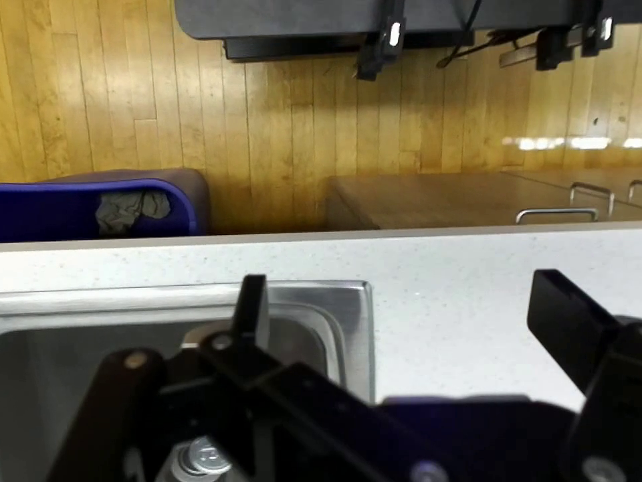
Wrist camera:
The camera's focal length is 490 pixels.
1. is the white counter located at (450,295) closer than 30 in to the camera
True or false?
True
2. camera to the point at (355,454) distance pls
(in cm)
7.4 cm.
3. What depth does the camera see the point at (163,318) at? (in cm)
Looks like 49.0 cm.
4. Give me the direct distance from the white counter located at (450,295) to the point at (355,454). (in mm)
Approximately 451 mm.
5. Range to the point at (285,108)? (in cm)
About 126.6 cm.
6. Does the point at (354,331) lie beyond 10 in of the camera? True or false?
True
